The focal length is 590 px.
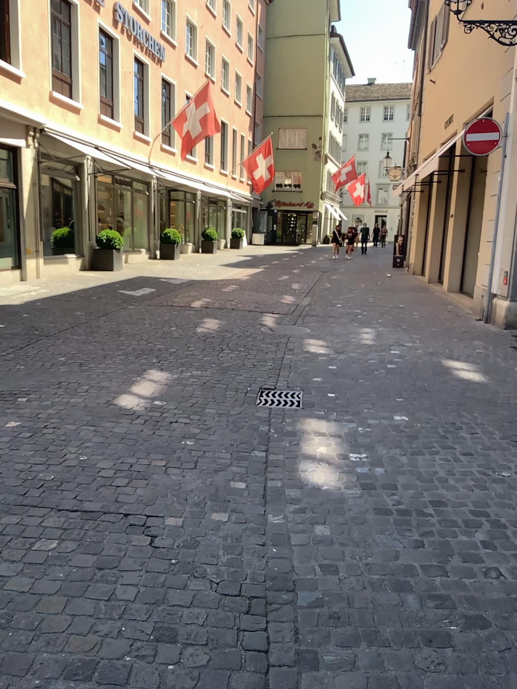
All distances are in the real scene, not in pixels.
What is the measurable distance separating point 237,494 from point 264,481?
25cm

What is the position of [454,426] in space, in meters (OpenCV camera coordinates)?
(1.42, 0.59, 4.26)

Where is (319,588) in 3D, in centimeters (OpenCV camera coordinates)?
(24, 96, 230)

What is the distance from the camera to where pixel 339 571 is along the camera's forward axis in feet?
7.89

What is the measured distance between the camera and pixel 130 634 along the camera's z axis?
6.48ft

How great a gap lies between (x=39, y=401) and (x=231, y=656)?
306cm

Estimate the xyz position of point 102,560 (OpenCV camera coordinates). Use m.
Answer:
(-0.64, 0.89, 2.41)

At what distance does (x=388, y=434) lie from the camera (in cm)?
410

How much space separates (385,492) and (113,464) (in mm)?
1552

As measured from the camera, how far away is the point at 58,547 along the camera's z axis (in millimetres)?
2495

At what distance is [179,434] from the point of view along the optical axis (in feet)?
13.1

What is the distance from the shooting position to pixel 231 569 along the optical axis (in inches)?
94.6

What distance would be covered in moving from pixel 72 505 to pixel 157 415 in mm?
1517

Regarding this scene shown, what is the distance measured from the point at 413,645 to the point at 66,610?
121 centimetres

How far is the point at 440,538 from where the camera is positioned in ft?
8.74

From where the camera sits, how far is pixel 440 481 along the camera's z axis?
3298mm

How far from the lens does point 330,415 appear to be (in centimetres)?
454

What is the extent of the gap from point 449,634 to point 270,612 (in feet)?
2.05
